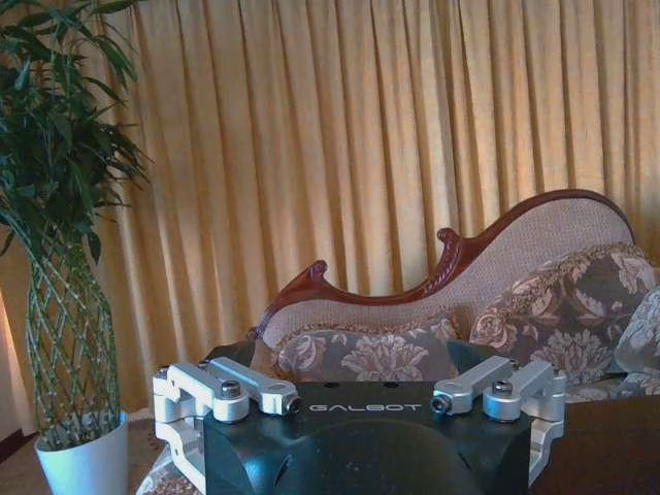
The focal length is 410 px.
Is the potted plant at pixel column 73, row 309 less than 0.64m away from where the picture was taken? Yes or no? -> No.
Is it the point at column 90, row 406 or the point at column 571, row 373 that's closer to the camera? Answer in a sentence. -> In the comparison between the point at column 90, row 406 and the point at column 571, row 373, the closer to the camera is the point at column 571, row 373.
How far does the point at column 48, row 359 lie from the point of view of this shot? Answer in a sentence. -> The camera sees the point at column 48, row 359 at a depth of 1.56m.
For my depth test, please say which of the point at column 67, row 109 and the point at column 465, row 193 is the farther object. Answer in a sentence. -> In this photo, of the point at column 67, row 109 and the point at column 465, row 193, the more distant one is the point at column 465, row 193.
What's the camera depth reading for the point at column 347, row 68? Answer in a sentence. -> The distance from the camera to the point at column 347, row 68 comes out to 2.16m.
